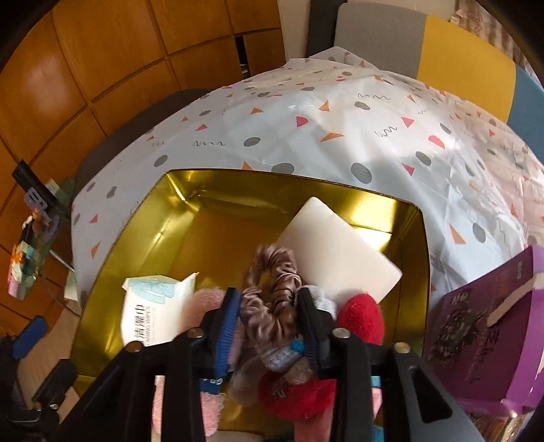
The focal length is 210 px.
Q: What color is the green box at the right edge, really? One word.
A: Purple
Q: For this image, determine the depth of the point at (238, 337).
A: 128mm
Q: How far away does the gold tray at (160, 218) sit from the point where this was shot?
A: 231mm
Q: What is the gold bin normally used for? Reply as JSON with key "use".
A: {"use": "holding or storing items"}
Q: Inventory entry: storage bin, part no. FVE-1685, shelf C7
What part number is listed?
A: Part no. FVE-1685
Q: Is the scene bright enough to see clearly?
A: Yes, the scene is well lit and the main objects are easy to see.
